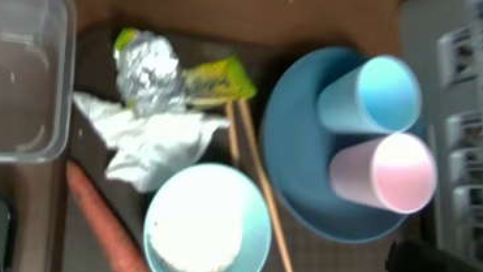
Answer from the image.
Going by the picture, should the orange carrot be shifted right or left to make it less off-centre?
Right.
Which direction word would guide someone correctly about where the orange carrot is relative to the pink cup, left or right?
Left.
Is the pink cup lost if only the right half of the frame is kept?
No.
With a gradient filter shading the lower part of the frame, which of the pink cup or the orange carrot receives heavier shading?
The orange carrot.
